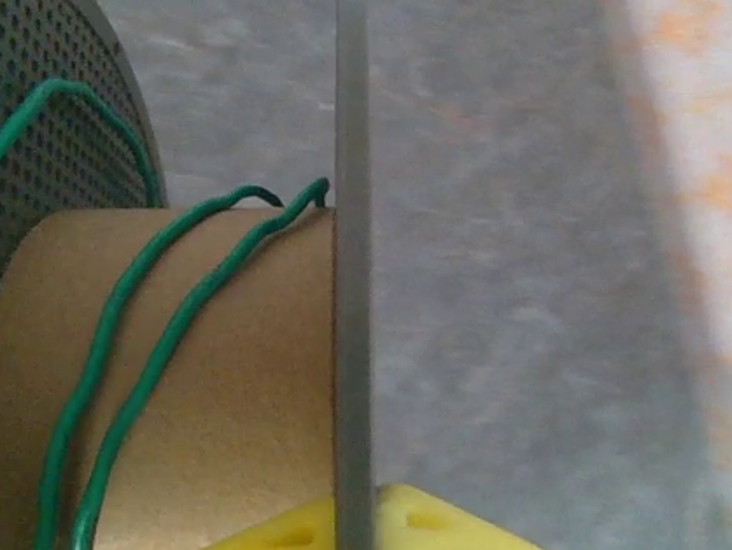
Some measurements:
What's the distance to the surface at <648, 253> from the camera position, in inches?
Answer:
Approximately 20.9 inches.
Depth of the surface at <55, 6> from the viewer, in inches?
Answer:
Approximately 6.4 inches.
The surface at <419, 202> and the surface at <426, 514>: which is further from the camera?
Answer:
The surface at <419, 202>.
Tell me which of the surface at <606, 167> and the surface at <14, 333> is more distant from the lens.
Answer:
The surface at <606, 167>.
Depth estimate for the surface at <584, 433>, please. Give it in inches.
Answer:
Approximately 17.8 inches.
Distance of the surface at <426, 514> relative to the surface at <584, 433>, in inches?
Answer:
Approximately 15.8 inches.
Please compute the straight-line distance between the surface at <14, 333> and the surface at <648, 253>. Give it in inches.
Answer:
Approximately 19.1 inches.
